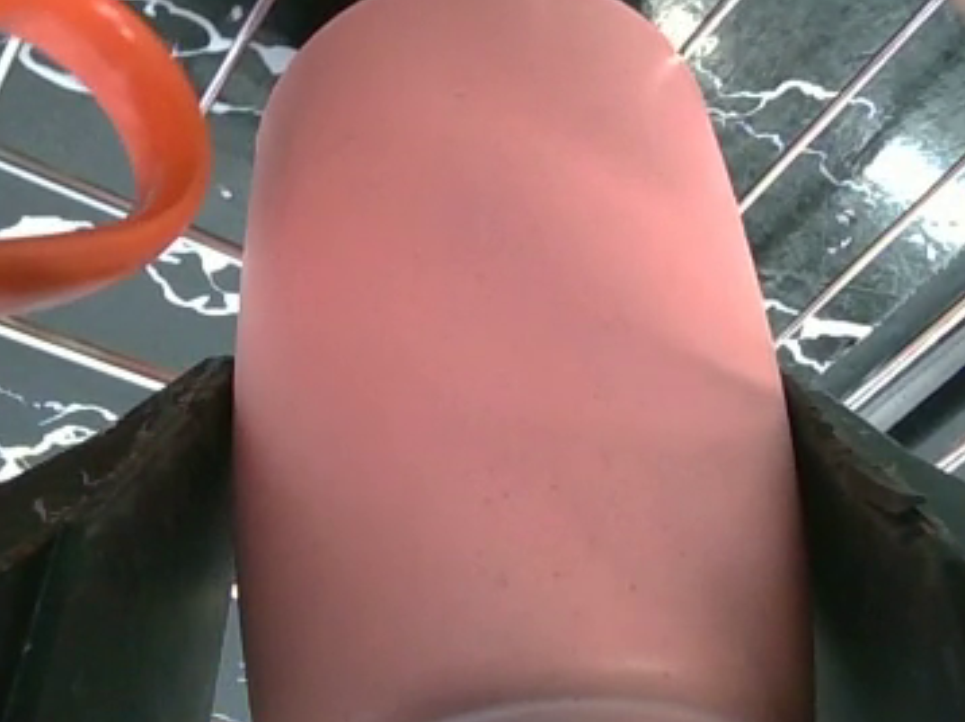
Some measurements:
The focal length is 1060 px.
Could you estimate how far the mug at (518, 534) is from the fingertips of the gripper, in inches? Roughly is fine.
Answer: Distance is 2 in.
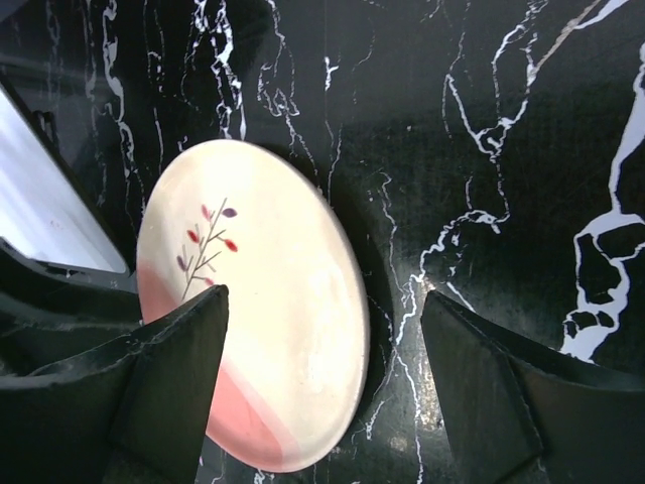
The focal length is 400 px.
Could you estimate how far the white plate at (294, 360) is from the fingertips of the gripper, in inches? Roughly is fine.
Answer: Distance is 4 in.
